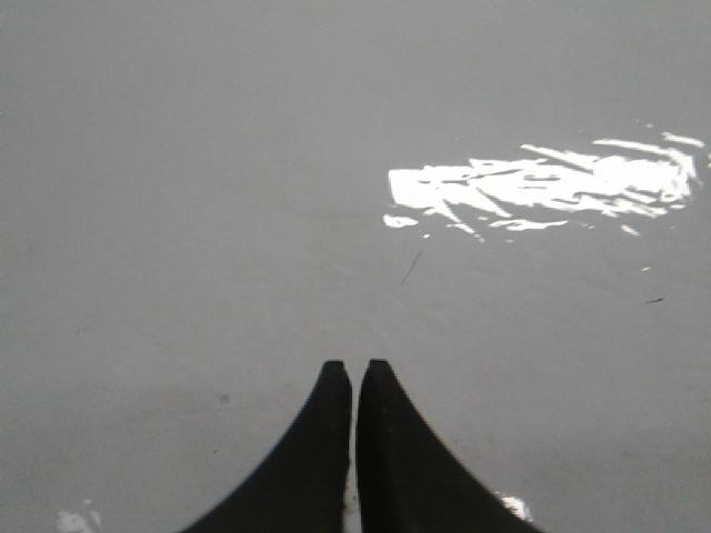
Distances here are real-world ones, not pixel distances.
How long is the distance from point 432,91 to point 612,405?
145mm

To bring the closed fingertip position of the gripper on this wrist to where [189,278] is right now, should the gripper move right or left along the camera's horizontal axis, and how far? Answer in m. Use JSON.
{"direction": "left", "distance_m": 0.064}

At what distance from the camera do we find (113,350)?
0.201m

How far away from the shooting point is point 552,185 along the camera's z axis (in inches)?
8.91

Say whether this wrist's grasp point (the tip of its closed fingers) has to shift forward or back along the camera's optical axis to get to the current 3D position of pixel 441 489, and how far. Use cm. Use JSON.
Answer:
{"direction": "back", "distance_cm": 4.6}

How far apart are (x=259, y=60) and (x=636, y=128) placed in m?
0.167

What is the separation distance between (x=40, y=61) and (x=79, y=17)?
0.090 ft

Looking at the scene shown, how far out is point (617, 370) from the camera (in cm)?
19.3

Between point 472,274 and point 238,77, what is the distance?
0.135m

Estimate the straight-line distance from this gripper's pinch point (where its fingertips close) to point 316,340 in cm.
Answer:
8.5

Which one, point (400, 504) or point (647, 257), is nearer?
point (400, 504)

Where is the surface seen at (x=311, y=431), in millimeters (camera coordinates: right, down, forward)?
(-7, 29, 84)

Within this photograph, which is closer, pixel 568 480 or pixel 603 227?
pixel 568 480

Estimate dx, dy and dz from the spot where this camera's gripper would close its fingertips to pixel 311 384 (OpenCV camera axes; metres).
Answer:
(-0.015, 0.017, 0.078)

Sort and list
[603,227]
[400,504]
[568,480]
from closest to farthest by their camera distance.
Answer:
[400,504], [568,480], [603,227]

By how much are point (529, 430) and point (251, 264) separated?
0.380ft

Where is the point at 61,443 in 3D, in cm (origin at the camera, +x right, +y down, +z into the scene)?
(-10.0, 6.8, 18.8)

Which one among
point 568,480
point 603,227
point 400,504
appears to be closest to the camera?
point 400,504

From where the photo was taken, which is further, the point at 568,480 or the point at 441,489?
the point at 568,480

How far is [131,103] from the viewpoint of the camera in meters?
0.242

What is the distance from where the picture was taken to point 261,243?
0.708 ft

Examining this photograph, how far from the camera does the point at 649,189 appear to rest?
225 millimetres

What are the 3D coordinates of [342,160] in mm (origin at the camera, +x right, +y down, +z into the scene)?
(-6, -35, 230)

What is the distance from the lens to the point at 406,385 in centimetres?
19.2

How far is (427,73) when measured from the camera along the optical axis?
0.247 m

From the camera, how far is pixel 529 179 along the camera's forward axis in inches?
8.96

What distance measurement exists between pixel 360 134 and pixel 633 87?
4.81 inches
